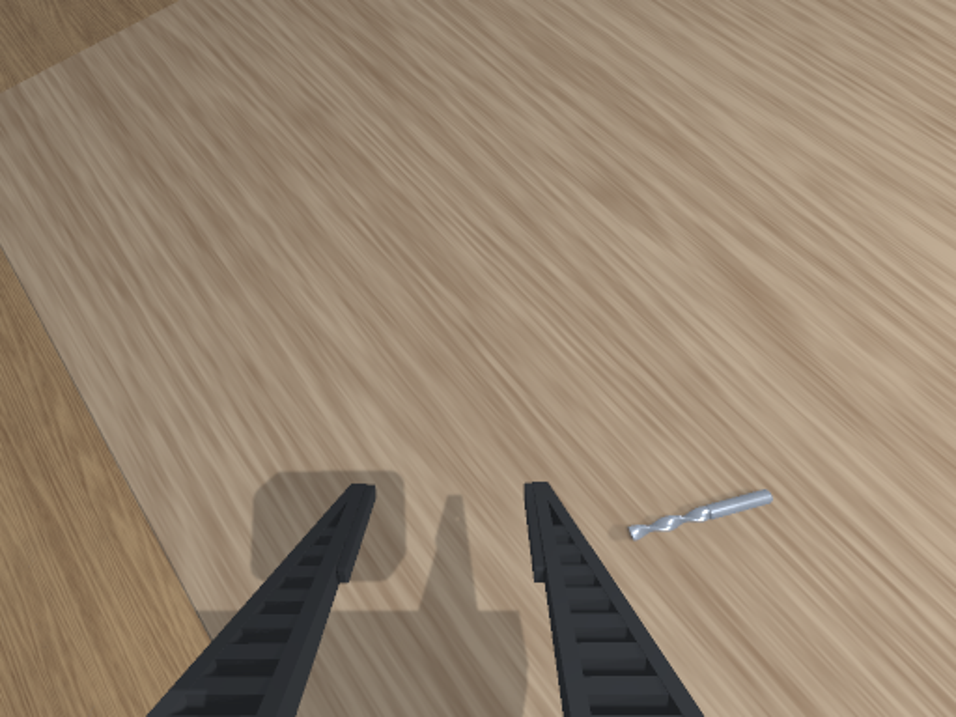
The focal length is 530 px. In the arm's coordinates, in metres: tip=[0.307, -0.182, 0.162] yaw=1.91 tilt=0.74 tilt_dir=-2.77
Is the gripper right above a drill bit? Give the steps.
Drill bit: at (704, 514)
Where the gripper would land, going straight down: (476, 529)
Offset right in the picture ≈ 0.113 m
Offset up in the picture ≈ 0.006 m
Picture right, in the arm's axes = (cos(yaw), sin(yaw)) = (cos(1.91), sin(1.91)) = (-0.333, 0.943)
Picture up, in the arm's axes = (-sin(yaw), cos(yaw)) = (-0.943, -0.333)
Move = offset right × picture right + offset up × picture up = 0.113 × (-0.333, 0.943) + 0.006 × (-0.943, -0.333) = (-0.043, 0.105) m
New position = tip + move = (0.307, -0.182) + (-0.043, 0.105) = (0.264, -0.077) m
Length of the move = √((-0.043)² + 0.105²) = 0.113 m
Lined up (within 0.02 m)? 0.113 ≥ 0.02, so no
